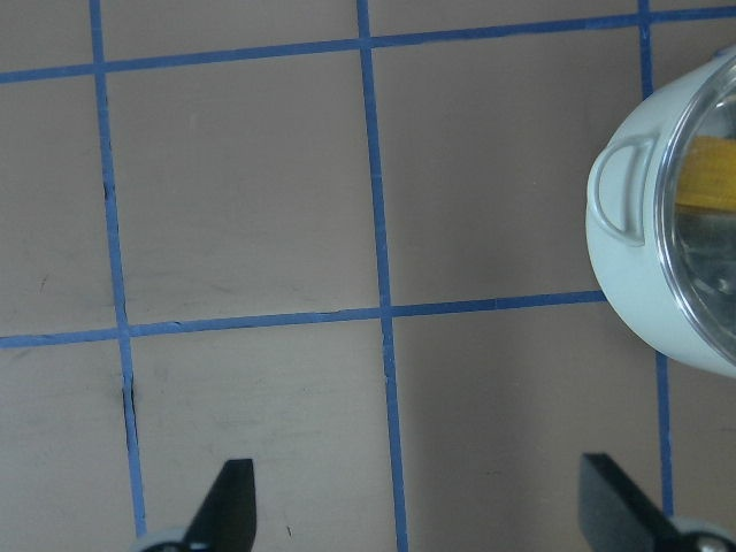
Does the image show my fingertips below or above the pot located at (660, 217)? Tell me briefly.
In the image, the fingertips are below the pot located at (660, 217).
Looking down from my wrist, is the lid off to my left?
No.
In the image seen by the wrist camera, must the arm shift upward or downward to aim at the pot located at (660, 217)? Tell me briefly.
Up, as the camera sees it.
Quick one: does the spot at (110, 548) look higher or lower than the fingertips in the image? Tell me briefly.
In the image, the spot at (110, 548) appears lower than the fingertips.
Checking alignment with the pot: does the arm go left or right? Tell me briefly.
It's right for the pot.
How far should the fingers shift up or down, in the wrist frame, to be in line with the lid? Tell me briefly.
Approximately 9.8 cm up.
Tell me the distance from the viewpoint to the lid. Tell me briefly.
37.2 cm.
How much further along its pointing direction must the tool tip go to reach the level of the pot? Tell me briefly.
Roughly 18.0 cm.
